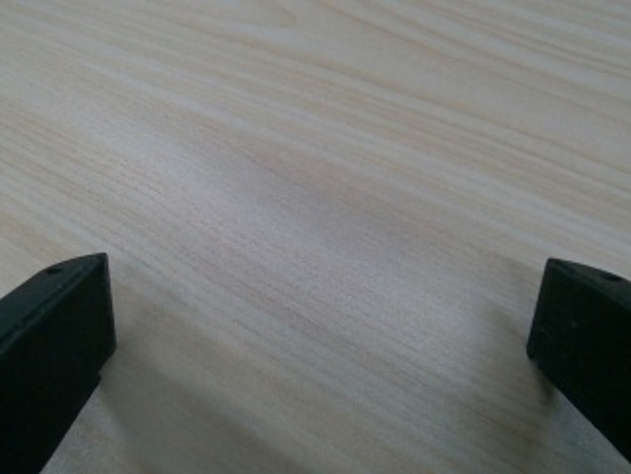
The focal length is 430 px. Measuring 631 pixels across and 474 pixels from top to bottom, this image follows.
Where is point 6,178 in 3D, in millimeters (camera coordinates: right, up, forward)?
(-87, 16, 112)

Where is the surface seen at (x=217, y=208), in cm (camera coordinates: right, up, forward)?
(-2.6, 0.8, 11.3)

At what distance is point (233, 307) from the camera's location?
4.03 inches

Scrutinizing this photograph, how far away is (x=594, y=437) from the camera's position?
87 millimetres

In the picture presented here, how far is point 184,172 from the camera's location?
11.7 cm

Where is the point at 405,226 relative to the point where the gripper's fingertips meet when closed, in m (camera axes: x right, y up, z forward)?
(0.025, 0.009, 0.003)

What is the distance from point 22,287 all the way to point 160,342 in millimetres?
38

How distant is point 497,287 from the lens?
0.110 meters

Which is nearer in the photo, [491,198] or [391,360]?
[391,360]

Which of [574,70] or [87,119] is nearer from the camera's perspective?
[87,119]

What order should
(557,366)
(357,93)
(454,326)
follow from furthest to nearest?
(357,93) > (454,326) > (557,366)

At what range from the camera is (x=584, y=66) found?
0.477 ft

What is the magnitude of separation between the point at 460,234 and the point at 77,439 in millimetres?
103

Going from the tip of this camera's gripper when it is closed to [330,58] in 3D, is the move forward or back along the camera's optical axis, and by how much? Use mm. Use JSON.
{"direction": "forward", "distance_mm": 27}

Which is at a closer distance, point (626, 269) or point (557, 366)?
point (557, 366)

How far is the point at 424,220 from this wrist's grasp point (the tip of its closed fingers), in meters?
0.032

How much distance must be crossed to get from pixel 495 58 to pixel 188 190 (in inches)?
4.24

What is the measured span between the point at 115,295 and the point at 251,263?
0.034m

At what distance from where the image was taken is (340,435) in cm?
9.2

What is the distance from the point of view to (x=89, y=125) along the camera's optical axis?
0.122 metres

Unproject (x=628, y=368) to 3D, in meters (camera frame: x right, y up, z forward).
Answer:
(0.047, -0.020, 0.069)

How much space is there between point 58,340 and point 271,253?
5.5cm

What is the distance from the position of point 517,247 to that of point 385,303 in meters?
0.039

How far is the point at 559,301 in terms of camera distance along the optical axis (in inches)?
3.18

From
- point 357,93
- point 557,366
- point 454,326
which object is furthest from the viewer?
point 357,93

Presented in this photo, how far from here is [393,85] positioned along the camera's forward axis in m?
0.136

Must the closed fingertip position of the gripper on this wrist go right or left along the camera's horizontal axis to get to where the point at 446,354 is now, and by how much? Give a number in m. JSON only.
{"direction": "right", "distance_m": 0.031}
